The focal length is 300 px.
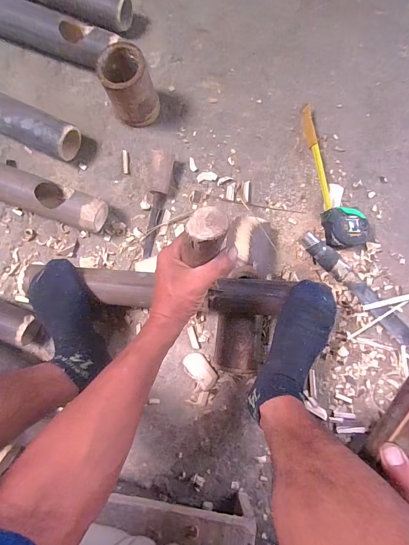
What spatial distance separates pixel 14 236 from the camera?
1.937 feet

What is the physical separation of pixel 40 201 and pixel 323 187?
0.533 metres

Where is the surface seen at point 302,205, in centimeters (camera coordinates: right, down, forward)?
(19.9, -13.7, 61.4)

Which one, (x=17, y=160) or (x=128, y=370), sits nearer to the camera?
(x=128, y=370)

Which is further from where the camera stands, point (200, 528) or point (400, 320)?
point (400, 320)

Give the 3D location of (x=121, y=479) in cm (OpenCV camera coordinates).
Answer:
(-14.9, 37.2, 54.3)

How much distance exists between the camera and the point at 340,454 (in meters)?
0.276

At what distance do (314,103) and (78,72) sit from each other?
500 millimetres

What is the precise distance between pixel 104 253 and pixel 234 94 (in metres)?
0.429

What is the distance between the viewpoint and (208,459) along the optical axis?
0.549 metres

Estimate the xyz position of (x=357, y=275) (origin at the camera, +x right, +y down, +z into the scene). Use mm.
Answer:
(302, 5, 598)

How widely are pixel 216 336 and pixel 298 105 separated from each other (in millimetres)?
510

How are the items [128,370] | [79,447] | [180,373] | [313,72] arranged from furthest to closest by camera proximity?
[313,72], [180,373], [128,370], [79,447]

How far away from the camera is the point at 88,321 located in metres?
0.495

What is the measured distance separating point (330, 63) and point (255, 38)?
17.1 cm

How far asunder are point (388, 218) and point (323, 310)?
0.983 ft

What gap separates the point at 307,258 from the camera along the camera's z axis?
23.66 inches

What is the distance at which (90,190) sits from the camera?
61.0 cm

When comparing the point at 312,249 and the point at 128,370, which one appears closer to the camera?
the point at 128,370

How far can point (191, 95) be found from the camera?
63.5cm

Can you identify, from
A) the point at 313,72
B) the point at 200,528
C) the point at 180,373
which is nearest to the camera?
the point at 200,528

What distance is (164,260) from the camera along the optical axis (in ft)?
1.235

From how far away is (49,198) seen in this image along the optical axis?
554mm
